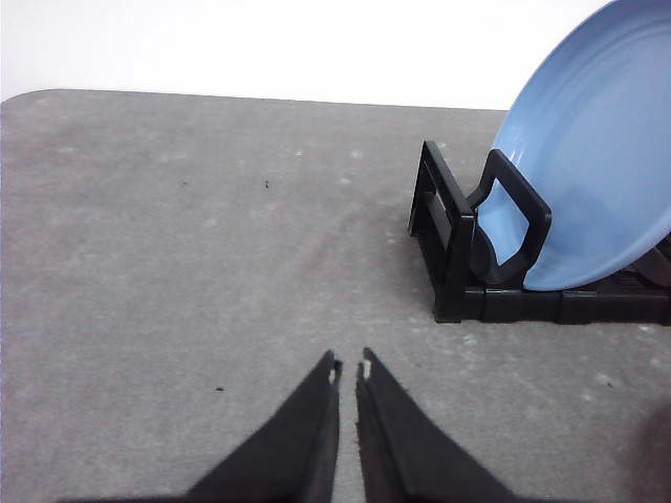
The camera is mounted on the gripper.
**Question:** is the camera less than 20 cm away from point x=51, y=323
A) Yes B) No
**Answer:** B

**Question:** Measure the straight-line distance from point x=51, y=323 to point x=574, y=196.
A) 281.7 cm B) 140.2 cm C) 34.7 cm D) 69.8 cm
**Answer:** C

**Question:** How far does point x=30, y=298 lie from the point of view of this shot?
A) 30.5 cm B) 47.5 cm C) 19.6 cm
**Answer:** A

**Question:** Does the camera see point x=574, y=196 at a greater distance than point x=348, y=127?
A) No B) Yes
**Answer:** A

**Question:** How much further from the lens than point x=63, y=299 is point x=567, y=16?
A) 17.5 cm B) 68.4 cm C) 34.6 cm D) 8.8 cm
**Answer:** C

**Question:** How far into the scene is point x=114, y=56, counting from the camera?
A) 263.7 cm B) 66.0 cm C) 33.0 cm D) 131.9 cm
**Answer:** B

